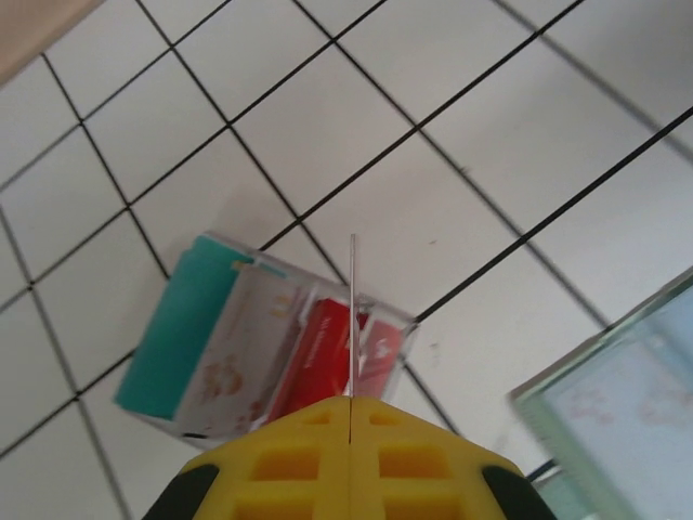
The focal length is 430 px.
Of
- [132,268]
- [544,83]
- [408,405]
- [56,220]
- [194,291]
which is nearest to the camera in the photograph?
[194,291]

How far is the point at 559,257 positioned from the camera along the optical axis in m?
0.242

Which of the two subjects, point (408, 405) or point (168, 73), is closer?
point (408, 405)

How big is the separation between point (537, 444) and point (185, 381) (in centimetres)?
18.4

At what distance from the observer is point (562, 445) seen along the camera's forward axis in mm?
216

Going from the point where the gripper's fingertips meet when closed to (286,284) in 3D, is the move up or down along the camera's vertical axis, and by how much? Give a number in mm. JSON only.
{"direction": "up", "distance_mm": 23}

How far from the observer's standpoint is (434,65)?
0.289 m

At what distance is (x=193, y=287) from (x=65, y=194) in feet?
0.678

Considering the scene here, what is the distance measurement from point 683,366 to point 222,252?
0.239 metres

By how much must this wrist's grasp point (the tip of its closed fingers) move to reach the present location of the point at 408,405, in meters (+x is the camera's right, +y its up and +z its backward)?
(0.035, -0.047, -0.149)

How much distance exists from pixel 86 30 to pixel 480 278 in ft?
1.327

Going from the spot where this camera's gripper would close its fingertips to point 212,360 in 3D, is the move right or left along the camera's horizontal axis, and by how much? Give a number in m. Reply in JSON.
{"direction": "left", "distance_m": 0.066}

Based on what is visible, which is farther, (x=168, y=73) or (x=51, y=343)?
(x=168, y=73)

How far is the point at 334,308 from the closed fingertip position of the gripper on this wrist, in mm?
126

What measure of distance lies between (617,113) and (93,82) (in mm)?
401

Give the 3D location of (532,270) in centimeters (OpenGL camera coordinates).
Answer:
(10.7, -0.4, -24.4)

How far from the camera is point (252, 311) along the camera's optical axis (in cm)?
21.7

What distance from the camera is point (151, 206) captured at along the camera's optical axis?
12.57 inches

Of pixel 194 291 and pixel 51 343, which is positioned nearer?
pixel 194 291

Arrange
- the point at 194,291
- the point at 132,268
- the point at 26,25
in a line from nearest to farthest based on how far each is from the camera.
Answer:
the point at 194,291
the point at 132,268
the point at 26,25

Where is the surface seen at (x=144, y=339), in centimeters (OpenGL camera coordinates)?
(-10.0, -3.8, -21.3)

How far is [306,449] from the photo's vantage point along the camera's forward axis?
71mm

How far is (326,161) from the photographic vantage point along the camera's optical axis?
0.292 metres

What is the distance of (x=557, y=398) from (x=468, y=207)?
117 mm

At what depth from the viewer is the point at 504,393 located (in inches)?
9.15

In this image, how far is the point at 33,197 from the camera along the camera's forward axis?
0.351 m

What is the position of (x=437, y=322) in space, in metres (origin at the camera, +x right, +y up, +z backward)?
(0.054, -0.035, -0.250)
